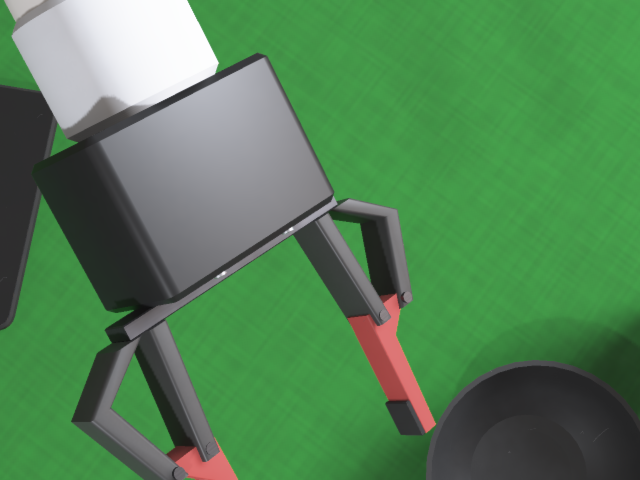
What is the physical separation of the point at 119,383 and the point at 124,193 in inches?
2.53

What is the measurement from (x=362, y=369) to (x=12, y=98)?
0.271 m

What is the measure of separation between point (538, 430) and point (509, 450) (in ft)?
0.068

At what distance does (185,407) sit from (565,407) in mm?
318

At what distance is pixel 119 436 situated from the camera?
0.360 m

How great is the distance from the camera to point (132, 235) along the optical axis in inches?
14.03

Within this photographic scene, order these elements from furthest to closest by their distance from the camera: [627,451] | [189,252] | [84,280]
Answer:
1. [84,280]
2. [627,451]
3. [189,252]

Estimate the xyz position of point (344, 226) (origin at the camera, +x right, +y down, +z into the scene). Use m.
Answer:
(0.015, -0.008, 0.658)

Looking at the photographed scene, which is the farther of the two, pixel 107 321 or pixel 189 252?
pixel 107 321

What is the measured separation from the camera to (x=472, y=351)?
0.644 metres

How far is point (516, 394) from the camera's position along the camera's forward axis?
2.054 feet

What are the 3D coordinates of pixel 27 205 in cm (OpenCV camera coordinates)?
(-17.7, -2.1, 65.1)

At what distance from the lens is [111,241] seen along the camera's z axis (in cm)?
36.8

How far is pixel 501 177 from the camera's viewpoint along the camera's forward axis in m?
0.663

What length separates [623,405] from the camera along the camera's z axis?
599mm

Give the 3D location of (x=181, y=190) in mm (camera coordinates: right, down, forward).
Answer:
(-47, -17, 366)

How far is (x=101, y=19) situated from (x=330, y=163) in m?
0.319

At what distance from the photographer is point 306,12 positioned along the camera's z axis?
2.237 feet

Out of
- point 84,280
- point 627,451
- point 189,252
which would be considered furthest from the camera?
point 84,280

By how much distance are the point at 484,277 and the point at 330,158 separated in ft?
0.390

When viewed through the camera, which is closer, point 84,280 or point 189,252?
point 189,252

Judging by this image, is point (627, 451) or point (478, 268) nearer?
point (627, 451)

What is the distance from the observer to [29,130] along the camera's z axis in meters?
0.659
